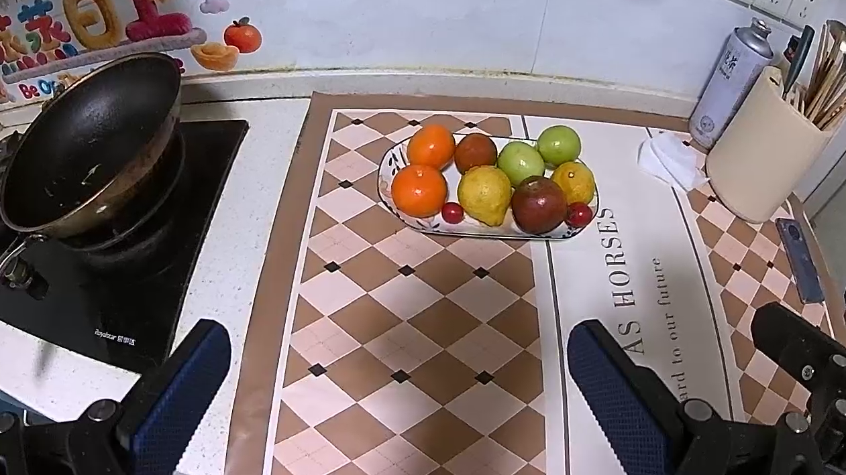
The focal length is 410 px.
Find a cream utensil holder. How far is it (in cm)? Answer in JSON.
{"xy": [742, 181], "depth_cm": 44.4}
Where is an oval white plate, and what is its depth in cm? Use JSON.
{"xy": [433, 226], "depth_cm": 46.5}
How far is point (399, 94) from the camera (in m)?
0.63
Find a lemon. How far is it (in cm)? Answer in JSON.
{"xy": [485, 190], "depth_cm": 43.8}
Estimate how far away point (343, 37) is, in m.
0.56
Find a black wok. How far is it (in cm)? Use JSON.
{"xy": [100, 136], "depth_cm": 50.2}
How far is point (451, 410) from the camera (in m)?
0.36
